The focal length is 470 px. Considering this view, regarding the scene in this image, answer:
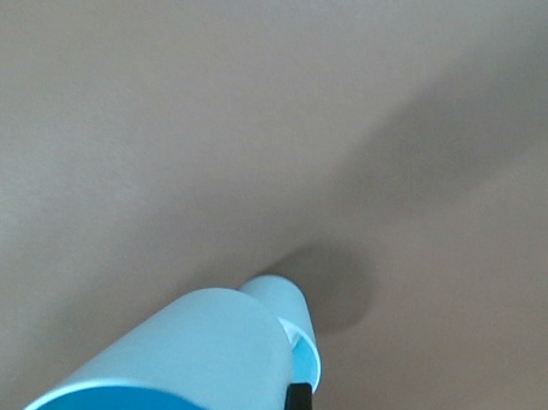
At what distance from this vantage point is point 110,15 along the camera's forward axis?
32.7cm

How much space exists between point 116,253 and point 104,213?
0.106 feet

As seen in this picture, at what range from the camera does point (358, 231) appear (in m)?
0.350

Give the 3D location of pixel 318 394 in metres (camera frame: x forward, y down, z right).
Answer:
(0.392, 0.164, 0.039)

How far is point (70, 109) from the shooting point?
346mm

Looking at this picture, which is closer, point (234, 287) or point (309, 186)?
point (309, 186)

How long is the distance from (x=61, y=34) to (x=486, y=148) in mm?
302

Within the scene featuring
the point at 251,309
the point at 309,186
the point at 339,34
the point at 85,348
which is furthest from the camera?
the point at 85,348

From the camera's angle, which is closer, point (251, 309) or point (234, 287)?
point (251, 309)

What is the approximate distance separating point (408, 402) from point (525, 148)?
23.1 cm

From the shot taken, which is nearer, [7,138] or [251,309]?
[251,309]

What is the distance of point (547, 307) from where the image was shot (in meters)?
0.351

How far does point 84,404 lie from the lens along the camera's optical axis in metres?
0.148

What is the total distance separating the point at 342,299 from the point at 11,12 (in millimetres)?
305

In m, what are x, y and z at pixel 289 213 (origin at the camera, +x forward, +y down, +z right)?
(0.351, 0.007, 0.012)

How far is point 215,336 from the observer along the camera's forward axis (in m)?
0.129

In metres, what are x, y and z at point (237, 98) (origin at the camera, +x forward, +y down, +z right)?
(0.333, -0.073, -0.024)

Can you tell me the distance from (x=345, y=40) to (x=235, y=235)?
160 mm

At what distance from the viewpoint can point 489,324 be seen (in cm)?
36.0

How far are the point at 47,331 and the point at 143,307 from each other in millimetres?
85

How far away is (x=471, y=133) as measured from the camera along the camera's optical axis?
0.323 m

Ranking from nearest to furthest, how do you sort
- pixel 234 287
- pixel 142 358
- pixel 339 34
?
pixel 142 358 → pixel 339 34 → pixel 234 287

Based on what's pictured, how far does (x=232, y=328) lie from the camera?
13.7 cm
